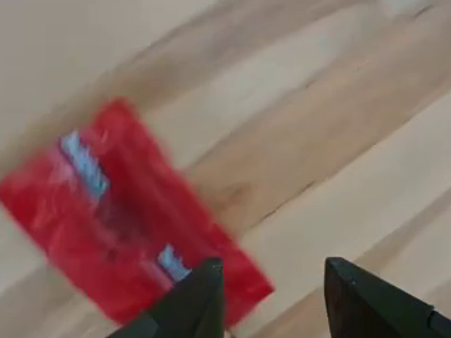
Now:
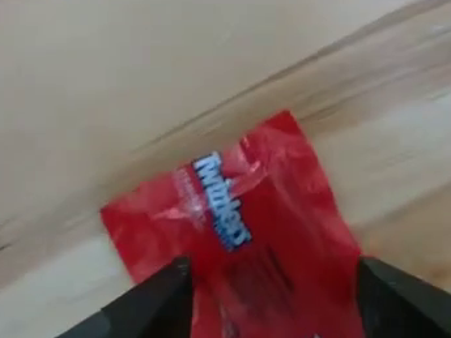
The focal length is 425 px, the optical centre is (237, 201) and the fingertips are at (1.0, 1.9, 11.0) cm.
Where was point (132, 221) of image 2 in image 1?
[22, 190]
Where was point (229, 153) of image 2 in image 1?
[85, 128]
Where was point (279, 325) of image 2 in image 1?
[141, 243]
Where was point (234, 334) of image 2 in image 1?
[111, 257]
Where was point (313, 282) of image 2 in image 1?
[158, 209]
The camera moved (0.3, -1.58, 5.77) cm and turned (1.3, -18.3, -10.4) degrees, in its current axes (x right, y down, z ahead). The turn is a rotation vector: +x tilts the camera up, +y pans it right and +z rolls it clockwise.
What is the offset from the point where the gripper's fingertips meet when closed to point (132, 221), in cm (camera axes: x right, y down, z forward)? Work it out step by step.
In image 1: (22, 190)
Lens distortion: small
With the camera's turn undone = (22, 190) rotated by (-1.3, 18.3, 10.4) degrees = (177, 177)
Disparity in x = 177 - 132 = 45 px
Pixels from centre = 177 - 237 = -60 px
Depth = (focal length * move right - pixels from centre * move ahead) / disparity = (425 * 0.3 - (-60) * 5.77) / 45 = (127.5 - (-346.2)) / 45 = 473.7 / 45 = 10.5 cm
Right of the camera = (x - centre x) * depth / focal length = (132 - 237) * 10.5 / 425 = -2.6 cm
Down from the camera = (y - centre y) * depth / focal length = (221 - 201) * 10.5 / 425 = 0.5 cm
From the fingertips = (right, down, depth) - fingertips = (-2.6, 0.5, 10.5) - (1.0, 1.9, 11.0) = (-3.6, -1.4, -0.5) cm
Between the fingers? maybe
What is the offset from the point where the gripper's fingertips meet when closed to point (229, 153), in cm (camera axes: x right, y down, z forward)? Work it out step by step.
In image 1: (85, 128)
Lens distortion: small
With the camera's turn undone = (85, 128) rotated by (-1.3, 18.3, 10.4) degrees = (240, 129)
Disparity in y = 129 - 153 = -24 px
Pixels from centre = 129 - 201 = -72 px
Depth = (focal length * move down - pixels from centre * move ahead) / disparity = (425 * (-1.58) - (-72) * 5.77) / (-24) = (-671.5 - (-415.44)) / (-24) = -256.06 / (-24) = 10.7 cm
Right of the camera = (x - centre x) * depth / focal length = (229 - 237) * 10.7 / 425 = -0.2 cm
Down from the camera = (y - centre y) * depth / focal length = (153 - 201) * 10.7 / 425 = -1.2 cm
From the fingertips = (right, down, depth) - fingertips = (-0.2, -1.2, 10.7) - (1.0, 1.9, 11.0) = (-1.2, -3.1, -0.3) cm
Between the fingers? no
